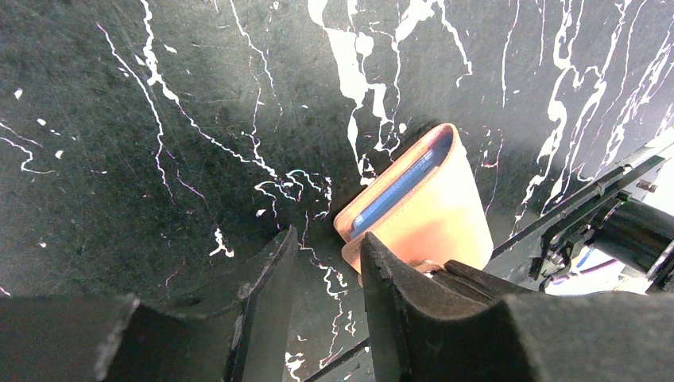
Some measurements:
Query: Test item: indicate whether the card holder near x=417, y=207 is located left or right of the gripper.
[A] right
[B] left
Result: A
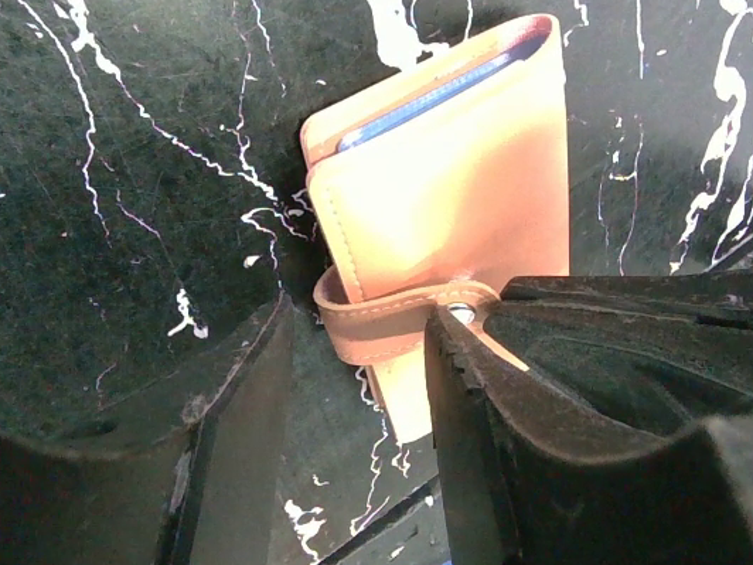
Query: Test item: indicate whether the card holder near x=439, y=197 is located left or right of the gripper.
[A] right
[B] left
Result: A
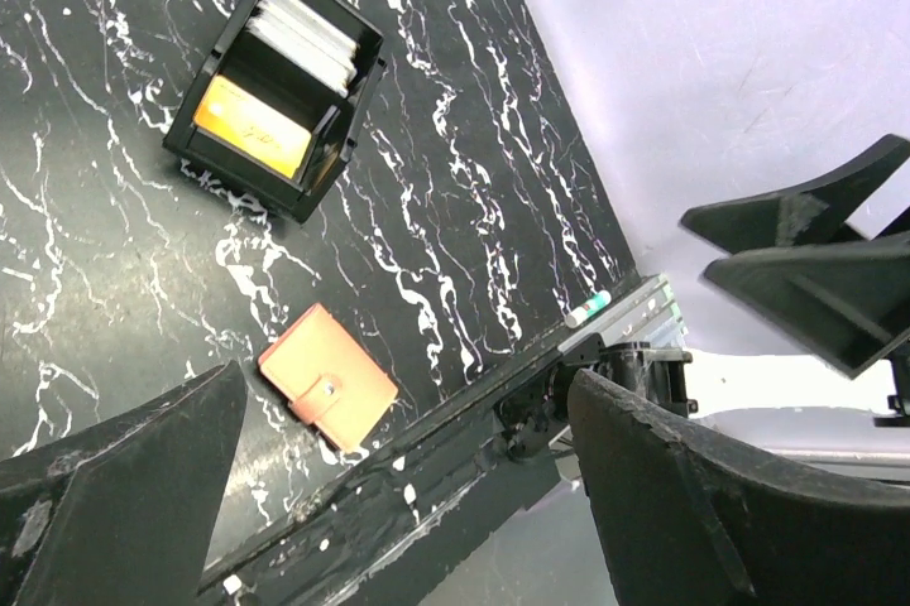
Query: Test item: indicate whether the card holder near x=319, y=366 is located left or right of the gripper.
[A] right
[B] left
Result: B
